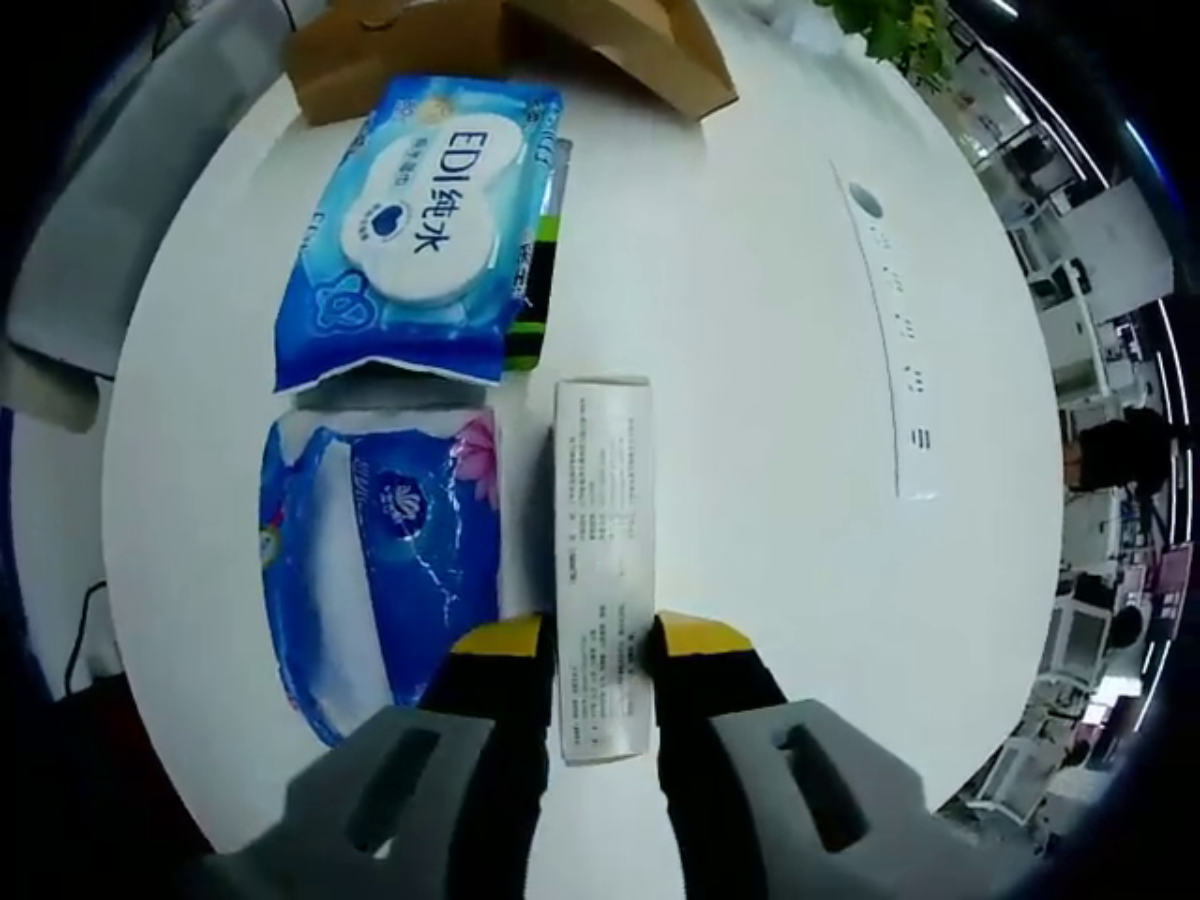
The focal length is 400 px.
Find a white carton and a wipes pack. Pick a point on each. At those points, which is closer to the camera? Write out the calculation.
White carton: at (602, 413), depth ~ 10.6 cm
Wipes pack: at (409, 272), depth ~ 12.8 cm
Compare the depths: 10.6 < 12.8
Answer: white carton
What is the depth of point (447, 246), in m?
0.131
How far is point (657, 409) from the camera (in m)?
0.176
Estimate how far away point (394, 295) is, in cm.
12.7
